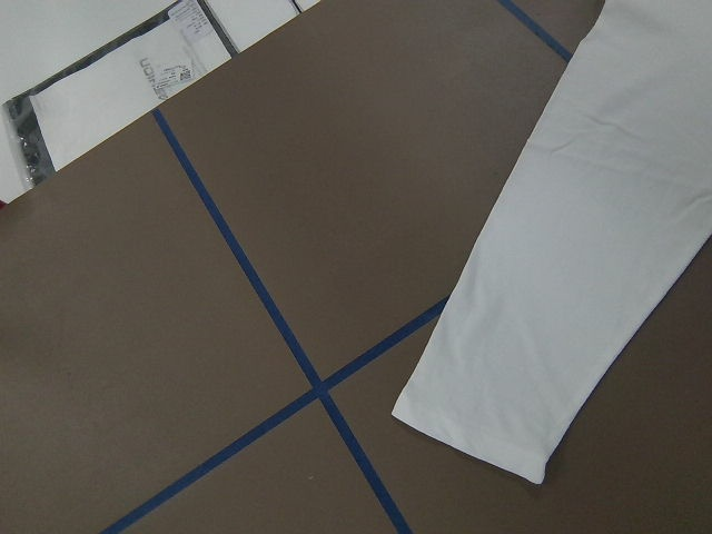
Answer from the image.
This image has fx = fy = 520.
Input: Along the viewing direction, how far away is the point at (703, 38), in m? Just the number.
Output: 0.521
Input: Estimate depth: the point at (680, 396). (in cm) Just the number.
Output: 41.7
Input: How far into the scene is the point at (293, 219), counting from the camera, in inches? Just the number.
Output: 21.1
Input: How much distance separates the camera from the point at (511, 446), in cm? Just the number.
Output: 42.7
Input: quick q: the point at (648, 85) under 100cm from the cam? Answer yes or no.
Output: Yes.
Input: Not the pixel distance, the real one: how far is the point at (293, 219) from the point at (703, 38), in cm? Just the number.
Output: 45.6
